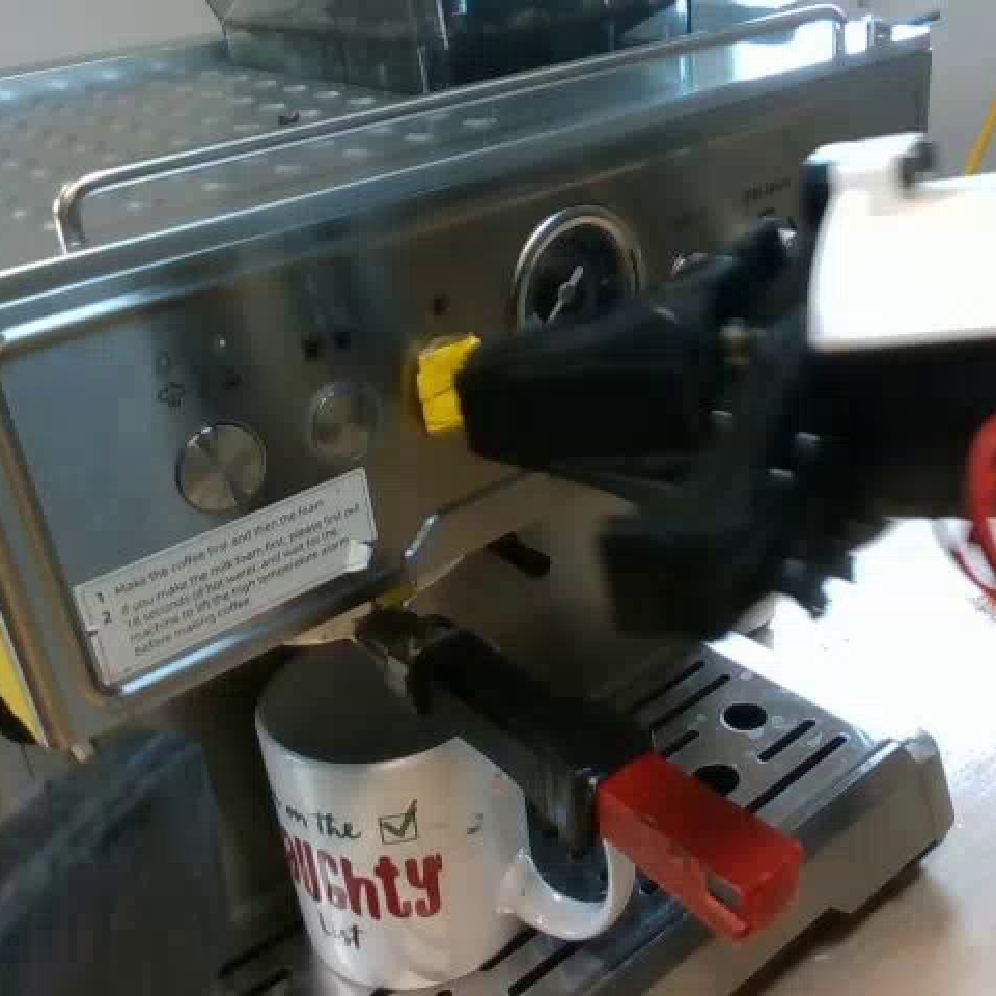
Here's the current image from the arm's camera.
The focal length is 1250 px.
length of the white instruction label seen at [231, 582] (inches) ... 2.7
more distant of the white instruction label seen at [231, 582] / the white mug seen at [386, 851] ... white mug
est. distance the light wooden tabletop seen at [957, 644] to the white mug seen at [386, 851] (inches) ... 14.8
